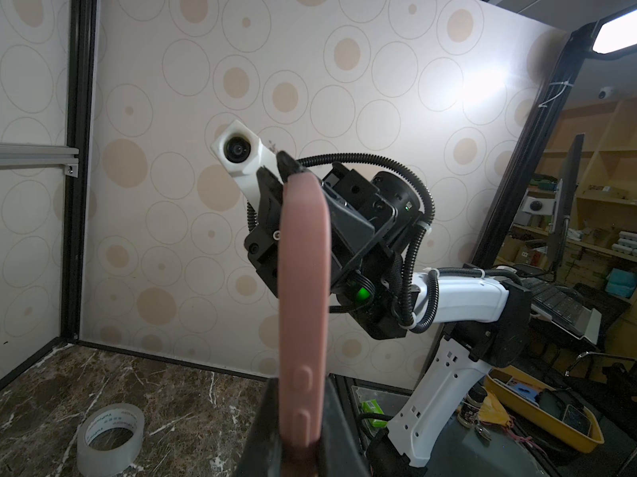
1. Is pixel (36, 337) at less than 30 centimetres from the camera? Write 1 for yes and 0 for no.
0
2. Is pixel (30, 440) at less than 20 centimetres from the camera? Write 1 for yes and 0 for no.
0
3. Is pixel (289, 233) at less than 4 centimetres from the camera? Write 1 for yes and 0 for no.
0
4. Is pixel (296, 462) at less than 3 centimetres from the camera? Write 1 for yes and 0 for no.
0
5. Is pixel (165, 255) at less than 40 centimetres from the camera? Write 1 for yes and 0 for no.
0
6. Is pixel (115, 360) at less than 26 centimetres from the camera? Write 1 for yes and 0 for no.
0
